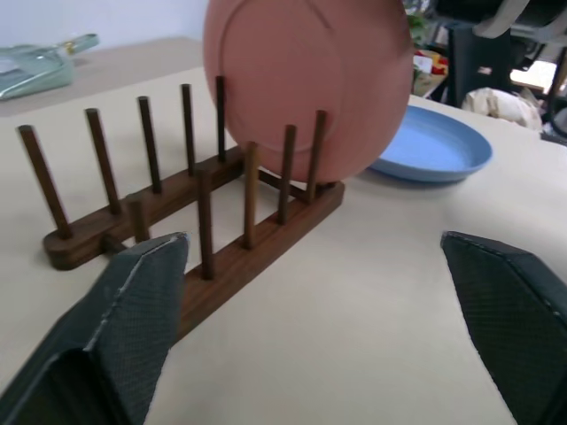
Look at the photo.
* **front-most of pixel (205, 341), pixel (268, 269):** pixel (205, 341)
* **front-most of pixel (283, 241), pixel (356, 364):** pixel (356, 364)
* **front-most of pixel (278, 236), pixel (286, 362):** pixel (286, 362)
